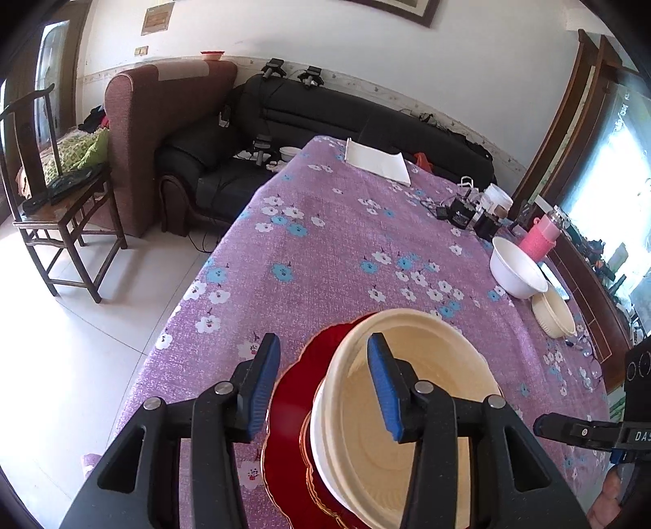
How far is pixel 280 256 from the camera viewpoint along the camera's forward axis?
0.26 m

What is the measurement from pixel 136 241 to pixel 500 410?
156.5 cm

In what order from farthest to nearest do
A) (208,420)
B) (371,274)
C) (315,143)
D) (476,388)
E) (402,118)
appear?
(402,118) > (315,143) > (371,274) > (476,388) > (208,420)

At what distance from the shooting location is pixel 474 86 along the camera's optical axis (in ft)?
3.75

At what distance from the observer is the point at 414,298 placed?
295 mm

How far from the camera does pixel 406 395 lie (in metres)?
0.07

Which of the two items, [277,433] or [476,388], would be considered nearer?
[277,433]

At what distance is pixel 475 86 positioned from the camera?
3.759 ft

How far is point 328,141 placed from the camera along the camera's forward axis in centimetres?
61.3

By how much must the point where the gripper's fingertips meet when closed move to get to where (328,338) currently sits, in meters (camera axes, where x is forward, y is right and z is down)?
(0.039, 0.004, 0.010)

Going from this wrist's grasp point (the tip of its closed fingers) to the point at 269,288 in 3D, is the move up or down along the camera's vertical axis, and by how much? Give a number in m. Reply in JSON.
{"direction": "up", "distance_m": 0.022}

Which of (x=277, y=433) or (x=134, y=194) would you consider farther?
(x=134, y=194)

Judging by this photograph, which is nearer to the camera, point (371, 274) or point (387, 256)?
point (371, 274)

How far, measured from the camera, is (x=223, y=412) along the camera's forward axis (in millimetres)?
67

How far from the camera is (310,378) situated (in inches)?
5.99

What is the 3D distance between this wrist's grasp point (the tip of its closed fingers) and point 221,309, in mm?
113

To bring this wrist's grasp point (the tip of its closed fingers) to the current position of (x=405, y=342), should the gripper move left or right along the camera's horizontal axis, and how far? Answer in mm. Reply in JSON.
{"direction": "right", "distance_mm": 56}

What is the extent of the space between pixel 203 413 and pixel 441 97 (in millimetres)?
1952

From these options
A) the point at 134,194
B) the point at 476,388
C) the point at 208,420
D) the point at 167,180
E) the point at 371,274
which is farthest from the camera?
the point at 167,180

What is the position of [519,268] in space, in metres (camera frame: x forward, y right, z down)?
(0.411, 0.413, -0.012)

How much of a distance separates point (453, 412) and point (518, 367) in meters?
0.33

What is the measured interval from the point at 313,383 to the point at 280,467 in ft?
0.20

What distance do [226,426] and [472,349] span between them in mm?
175

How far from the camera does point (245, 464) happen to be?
0.405 ft

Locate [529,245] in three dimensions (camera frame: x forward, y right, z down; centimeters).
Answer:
(48.7, 53.6, -7.5)

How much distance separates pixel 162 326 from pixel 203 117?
3.895ft

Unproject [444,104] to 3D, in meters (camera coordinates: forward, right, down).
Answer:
(1.307, 0.848, -1.189)
